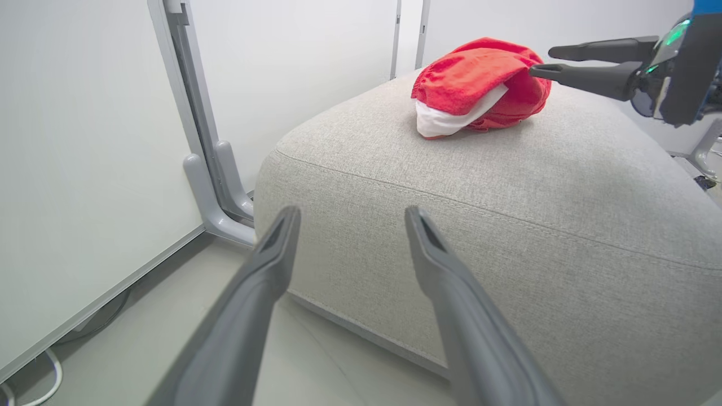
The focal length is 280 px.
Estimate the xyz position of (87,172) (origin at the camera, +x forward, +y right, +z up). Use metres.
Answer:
(0.392, -0.411, 0.033)

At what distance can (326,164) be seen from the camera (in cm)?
32.6

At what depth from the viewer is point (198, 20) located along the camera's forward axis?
0.49 metres

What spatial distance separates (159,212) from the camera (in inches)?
20.26

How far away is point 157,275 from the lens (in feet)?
1.93

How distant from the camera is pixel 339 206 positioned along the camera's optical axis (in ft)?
1.02

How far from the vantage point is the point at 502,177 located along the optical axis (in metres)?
0.27

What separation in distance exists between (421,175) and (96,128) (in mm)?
474

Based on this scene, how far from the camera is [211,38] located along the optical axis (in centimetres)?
51.8

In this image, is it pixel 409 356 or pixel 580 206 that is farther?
pixel 409 356

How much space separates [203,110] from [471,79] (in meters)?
0.51

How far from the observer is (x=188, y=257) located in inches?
24.91

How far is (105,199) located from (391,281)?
468 millimetres

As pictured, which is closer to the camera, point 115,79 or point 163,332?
point 115,79

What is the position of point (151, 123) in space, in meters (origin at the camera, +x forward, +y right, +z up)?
(0.461, -0.362, 0.123)

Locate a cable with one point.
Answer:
[58, 374]

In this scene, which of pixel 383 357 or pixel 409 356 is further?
pixel 383 357

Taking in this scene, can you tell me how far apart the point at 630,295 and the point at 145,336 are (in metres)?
0.68
